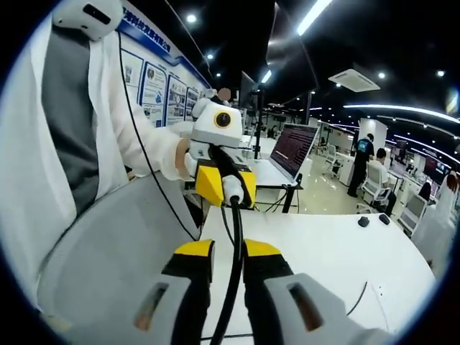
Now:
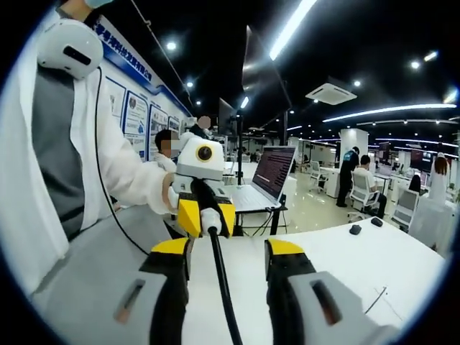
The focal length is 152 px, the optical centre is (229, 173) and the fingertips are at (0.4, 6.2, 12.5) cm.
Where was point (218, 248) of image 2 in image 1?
[239, 220]
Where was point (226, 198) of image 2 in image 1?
[245, 166]
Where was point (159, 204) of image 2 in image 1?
[171, 170]
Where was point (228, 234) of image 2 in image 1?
[251, 203]
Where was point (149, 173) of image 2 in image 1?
[162, 139]
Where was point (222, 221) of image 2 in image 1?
[244, 189]
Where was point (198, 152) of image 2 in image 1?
[216, 118]
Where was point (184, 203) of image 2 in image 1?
[204, 169]
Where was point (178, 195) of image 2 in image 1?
[196, 161]
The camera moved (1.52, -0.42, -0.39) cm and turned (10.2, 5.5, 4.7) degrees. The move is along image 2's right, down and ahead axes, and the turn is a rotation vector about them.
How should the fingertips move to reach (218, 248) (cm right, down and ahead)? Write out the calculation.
In image 1: (239, 220)
Lens distortion: too large to triangulate
Depth ~ 11.5 cm
Right of the camera ~ -0.9 cm
Down from the camera ~ 6.2 cm
From the fingertips = (right, down, depth) - fingertips = (-0.9, 6.2, 11.5) - (0.4, 6.2, 12.5) = (-1.3, 0.0, -1.0) cm
Would closing now pinch that exact spot? yes
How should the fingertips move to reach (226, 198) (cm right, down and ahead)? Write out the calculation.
In image 1: (245, 166)
Lens distortion: small
Corrected for the turn = (245, 166) rotated by (-10.2, -5.5, -4.7) degrees = (231, 192)
Disparity in y = 192 - 198 = -6 px, too small to triangulate
Depth ~ 20.0 cm
Right of the camera = (x - centre x) * depth / focal length = (226 - 229) * 20.0 / 152 = -0.4 cm
Down from the camera = (y - centre y) * depth / focal length = (198 - 173) * 20.0 / 152 = 3.3 cm
From the fingertips = (right, down, depth) - fingertips = (-0.4, 3.3, 20.0) - (0.4, 6.2, 12.5) = (-0.8, -2.9, 7.5) cm
Would closing now pinch that exact spot? no
